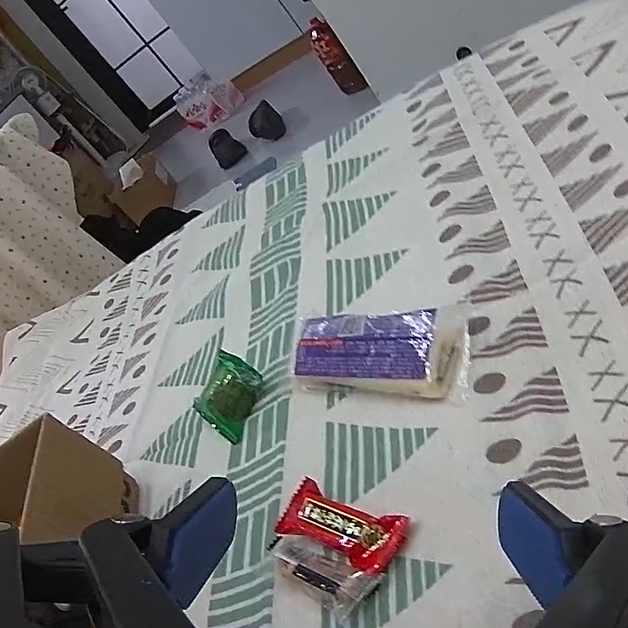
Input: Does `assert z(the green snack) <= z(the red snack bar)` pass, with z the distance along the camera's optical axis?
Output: no
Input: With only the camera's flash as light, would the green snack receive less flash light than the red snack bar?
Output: yes
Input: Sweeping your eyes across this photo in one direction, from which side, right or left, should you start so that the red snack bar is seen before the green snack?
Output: right
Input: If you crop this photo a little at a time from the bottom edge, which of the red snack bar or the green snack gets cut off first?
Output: the red snack bar
